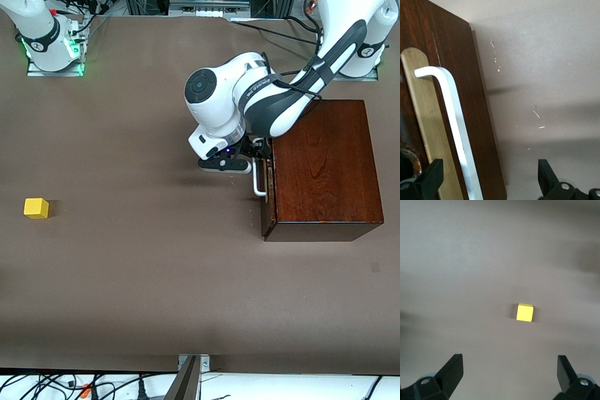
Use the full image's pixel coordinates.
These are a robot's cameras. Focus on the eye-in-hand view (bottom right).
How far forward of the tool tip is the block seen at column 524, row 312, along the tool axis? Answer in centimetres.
Around 36.0cm.
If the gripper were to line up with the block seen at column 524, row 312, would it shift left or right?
Right.
